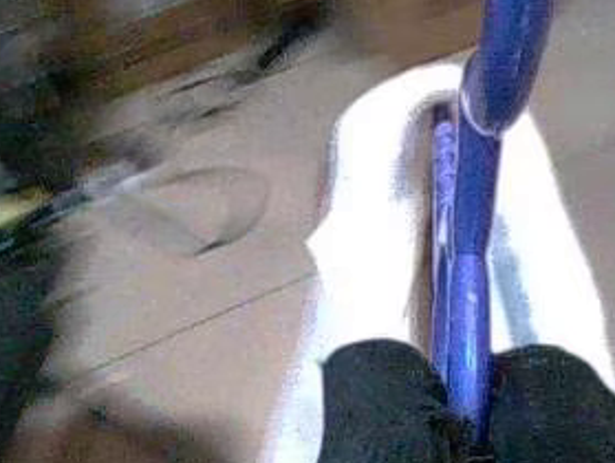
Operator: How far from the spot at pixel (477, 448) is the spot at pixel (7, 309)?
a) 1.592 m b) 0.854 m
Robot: b
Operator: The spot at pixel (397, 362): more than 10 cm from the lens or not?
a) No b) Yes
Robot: a
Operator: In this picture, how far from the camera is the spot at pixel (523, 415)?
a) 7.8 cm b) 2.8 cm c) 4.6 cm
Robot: a
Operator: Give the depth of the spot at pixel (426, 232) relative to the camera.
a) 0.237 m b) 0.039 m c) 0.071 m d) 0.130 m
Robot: d
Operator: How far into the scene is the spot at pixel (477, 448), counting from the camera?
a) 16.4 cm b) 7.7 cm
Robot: b
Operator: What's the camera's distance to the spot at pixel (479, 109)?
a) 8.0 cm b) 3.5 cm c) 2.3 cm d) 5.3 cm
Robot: a
